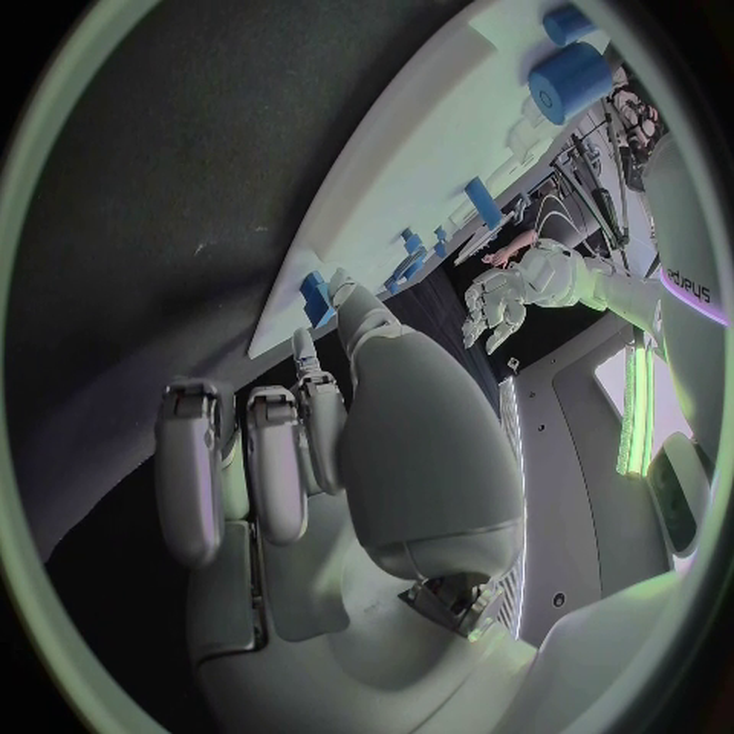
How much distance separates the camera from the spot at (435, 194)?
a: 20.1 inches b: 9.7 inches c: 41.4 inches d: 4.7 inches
d
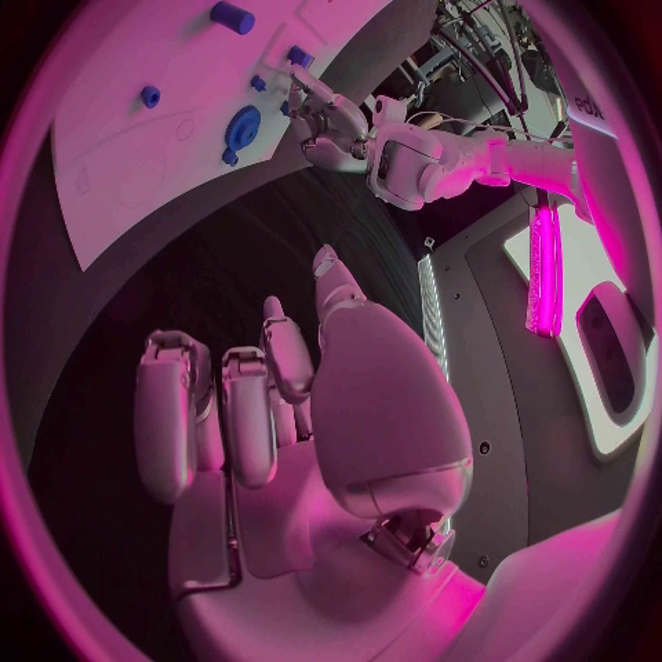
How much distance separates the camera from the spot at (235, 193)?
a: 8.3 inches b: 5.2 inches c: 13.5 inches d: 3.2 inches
c
